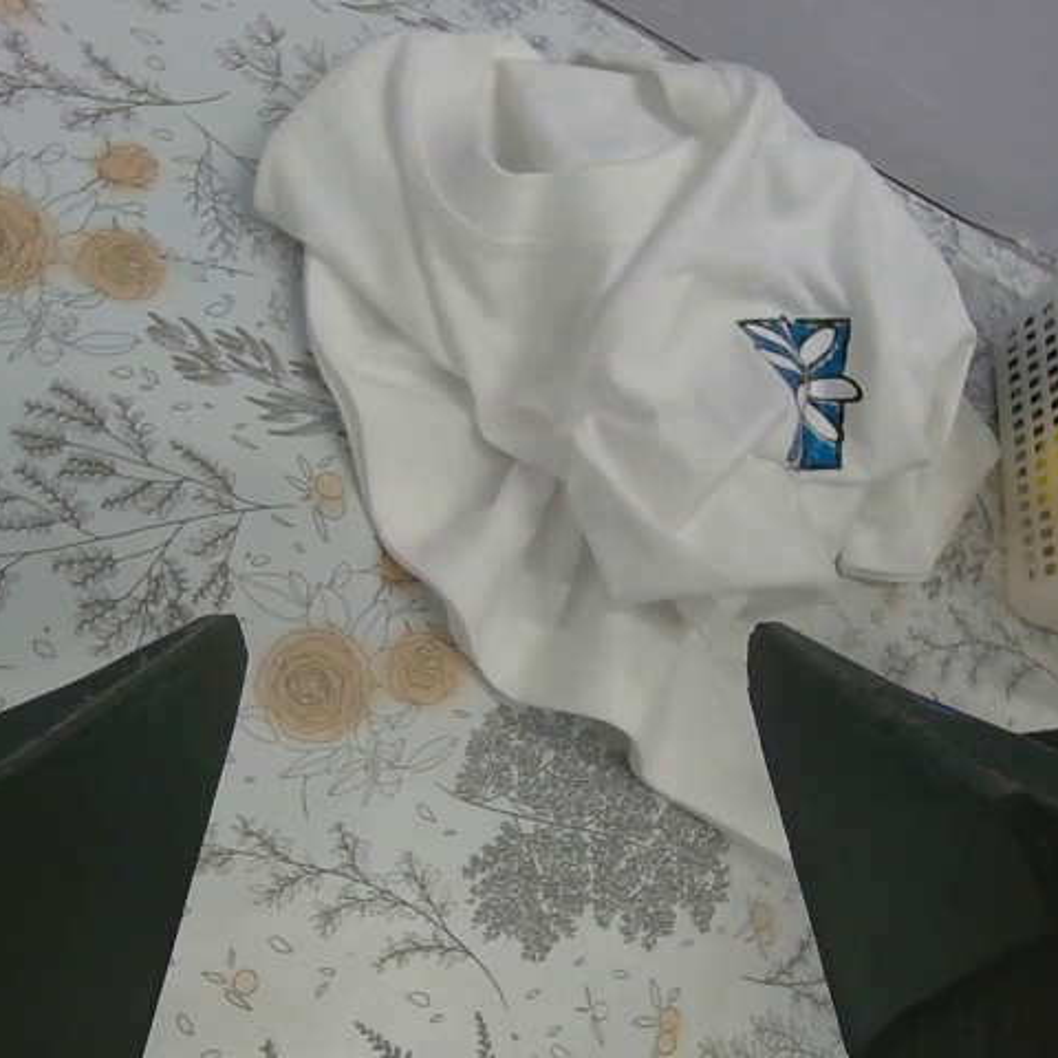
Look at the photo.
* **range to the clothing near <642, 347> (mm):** 308
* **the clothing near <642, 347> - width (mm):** 247
